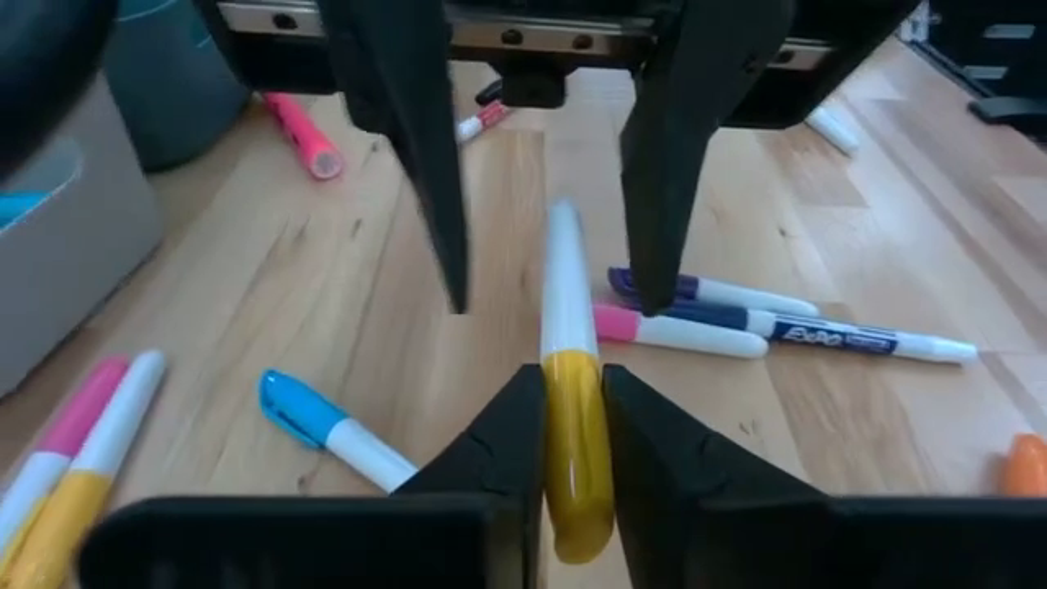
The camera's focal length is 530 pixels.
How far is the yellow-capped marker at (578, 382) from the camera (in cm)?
10.4
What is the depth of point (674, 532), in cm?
6.6
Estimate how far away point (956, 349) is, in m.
0.21
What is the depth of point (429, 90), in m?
0.10
